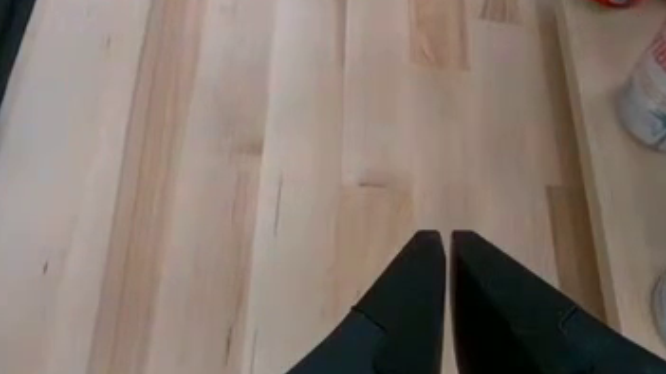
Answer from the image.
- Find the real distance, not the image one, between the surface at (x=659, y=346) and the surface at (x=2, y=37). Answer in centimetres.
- Straight line: 39.5 centimetres.
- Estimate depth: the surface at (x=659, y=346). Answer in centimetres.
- 29.9 centimetres or so.
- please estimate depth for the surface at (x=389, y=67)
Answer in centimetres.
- The depth is 40.4 centimetres.
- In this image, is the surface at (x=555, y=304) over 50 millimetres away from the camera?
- yes
